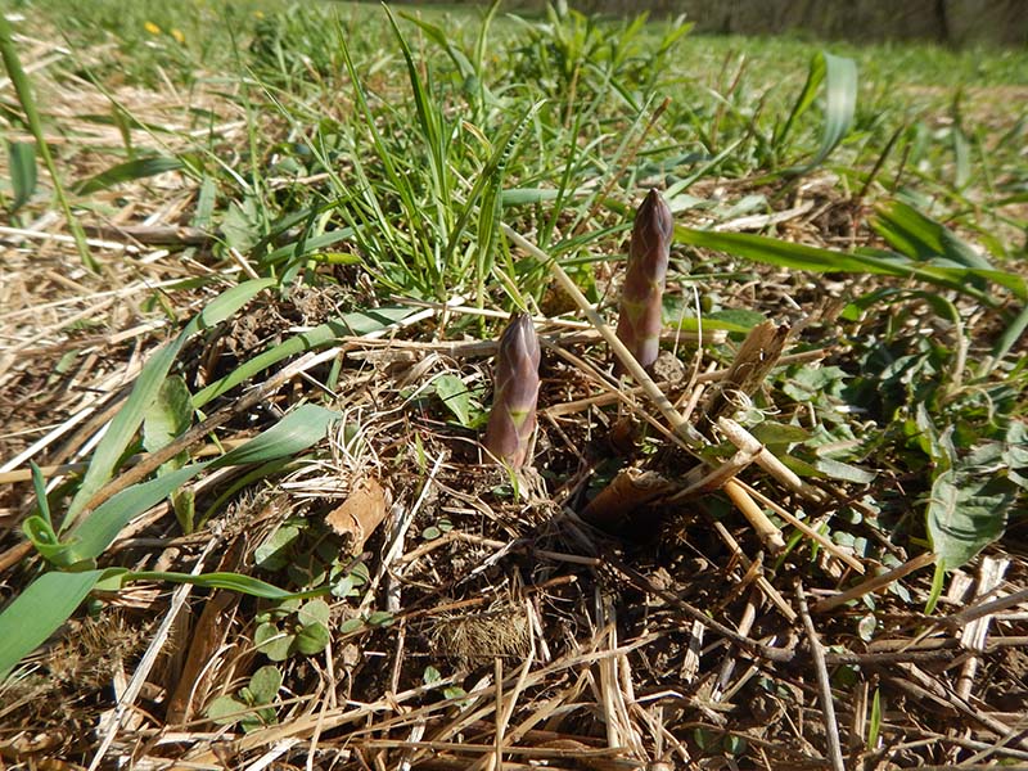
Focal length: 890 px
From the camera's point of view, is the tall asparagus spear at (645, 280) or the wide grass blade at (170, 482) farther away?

The tall asparagus spear.

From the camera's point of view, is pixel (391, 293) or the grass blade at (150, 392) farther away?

Pixel (391, 293).

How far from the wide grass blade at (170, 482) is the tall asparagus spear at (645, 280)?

About 7.0in.

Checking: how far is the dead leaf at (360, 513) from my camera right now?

About 11.6in.

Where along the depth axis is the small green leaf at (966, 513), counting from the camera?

About 12.2in.

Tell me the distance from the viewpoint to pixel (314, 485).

About 11.8in.

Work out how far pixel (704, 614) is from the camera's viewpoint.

About 11.3in.

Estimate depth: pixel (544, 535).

About 12.1in.

